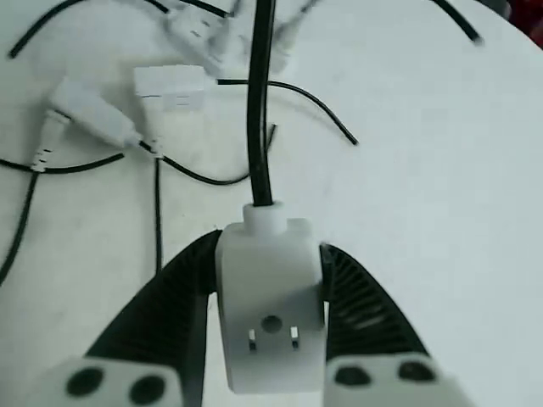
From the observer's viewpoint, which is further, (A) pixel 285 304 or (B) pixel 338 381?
(A) pixel 285 304

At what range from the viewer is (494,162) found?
0.354 m

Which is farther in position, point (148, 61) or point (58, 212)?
point (148, 61)

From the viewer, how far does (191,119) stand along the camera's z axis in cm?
28.1

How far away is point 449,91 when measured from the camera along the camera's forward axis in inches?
13.92

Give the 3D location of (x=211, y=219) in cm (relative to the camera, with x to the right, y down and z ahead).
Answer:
(-4.8, 1.1, 27.2)

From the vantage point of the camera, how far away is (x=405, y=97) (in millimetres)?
338

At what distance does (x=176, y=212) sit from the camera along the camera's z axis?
0.872ft

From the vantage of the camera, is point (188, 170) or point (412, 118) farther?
point (412, 118)

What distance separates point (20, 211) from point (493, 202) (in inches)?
14.53

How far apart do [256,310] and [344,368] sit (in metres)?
0.044

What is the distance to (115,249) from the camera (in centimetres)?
25.1

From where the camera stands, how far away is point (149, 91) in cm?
25.5

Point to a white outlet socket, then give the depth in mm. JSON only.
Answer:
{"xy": [269, 318], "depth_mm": 117}

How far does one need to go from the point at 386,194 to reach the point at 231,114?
0.141m

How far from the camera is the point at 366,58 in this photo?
33.4 centimetres

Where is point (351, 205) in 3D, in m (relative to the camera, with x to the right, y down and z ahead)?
(0.057, 0.001, 0.305)

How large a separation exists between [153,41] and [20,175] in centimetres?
13.0
